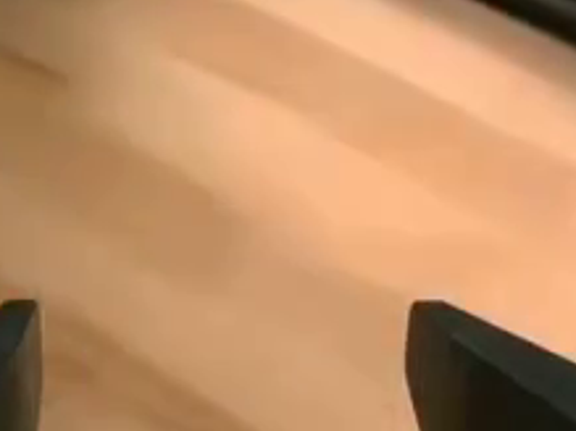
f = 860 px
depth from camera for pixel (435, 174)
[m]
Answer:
0.374m.
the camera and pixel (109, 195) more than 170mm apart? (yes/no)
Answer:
yes
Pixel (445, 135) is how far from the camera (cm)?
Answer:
The depth is 38.1cm.
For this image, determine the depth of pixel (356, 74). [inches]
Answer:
About 15.2in from the camera.
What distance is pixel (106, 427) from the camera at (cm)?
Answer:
32.1cm.
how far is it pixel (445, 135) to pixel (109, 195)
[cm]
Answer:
Just about 14.7cm.
